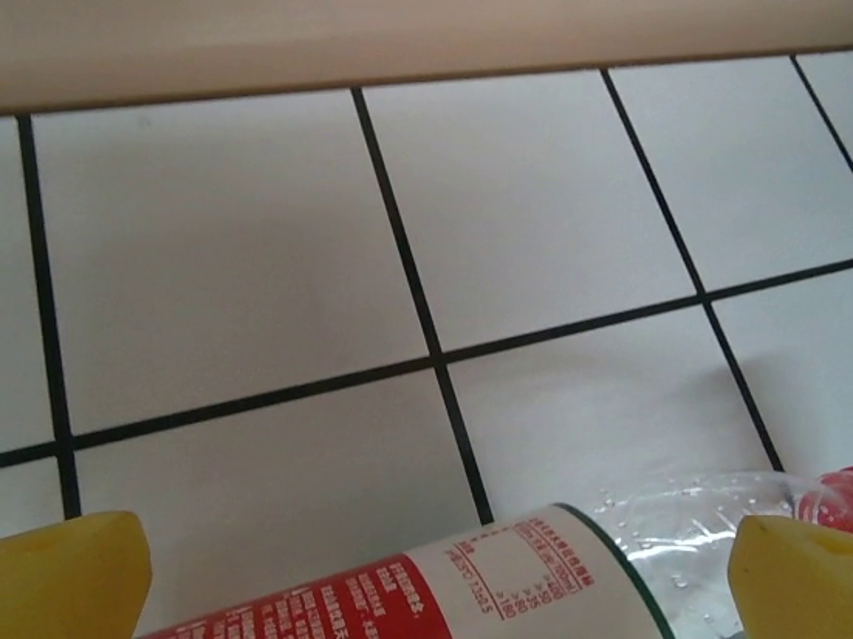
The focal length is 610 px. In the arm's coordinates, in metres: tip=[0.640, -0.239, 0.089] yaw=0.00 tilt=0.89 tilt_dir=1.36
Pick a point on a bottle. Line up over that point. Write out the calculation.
Bottle: pixel (403, 611)
Spot straight below the gripper: (425, 546)
Gap right in the image: about -0.005 m
Gap up in the image: about -0.010 m
Image right, in the arm's axes = (cos(yaw), sin(yaw)) = (cos(0.00), sin(0.00)) = (1.000, 0.000)
Image up, in the arm's axes = (-sin(yaw), cos(yaw)) = (0.000, 1.000)
Move = gap right * image right + gap up * image up = -0.005 * (1.000, 0.000) + (-0.010) * (0.000, 1.000) = (-0.005, -0.010) m
Goal = tip + move = (0.640, -0.239) + (-0.005, -0.010) = (0.635, -0.249) m
Length of the move = sqrt((-0.005)^2 + (-0.010)^2) = 0.011 m
Lined up before moving (within 0.02 m)? 0.011 < 0.02, so yes
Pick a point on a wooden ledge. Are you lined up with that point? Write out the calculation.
Wooden ledge: pixel (403, 23)
Spot straight below the gripper: (425, 546)
Gap right in the image: about 0.000 m
Gap up in the image: about 0.159 m
Image right, in the arm's axes = (cos(yaw), sin(yaw)) = (cos(0.00), sin(0.00)) = (1.000, 0.000)
Image up, in the arm's axes = (-sin(yaw), cos(yaw)) = (0.000, 1.000)
Move = gap right * image right + gap up * image up = 0.000 * (1.000, 0.000) + 0.159 * (0.000, 1.000) = (0.000, 0.159) m
Goal = tip + move = (0.640, -0.239) + (0.000, 0.159) = (0.640, -0.080) m
Length of the move = sqrt(0.000^2 + 0.159^2) = 0.159 m
Lined up (within 0.02 m)? 0.159 >= 0.02, so no
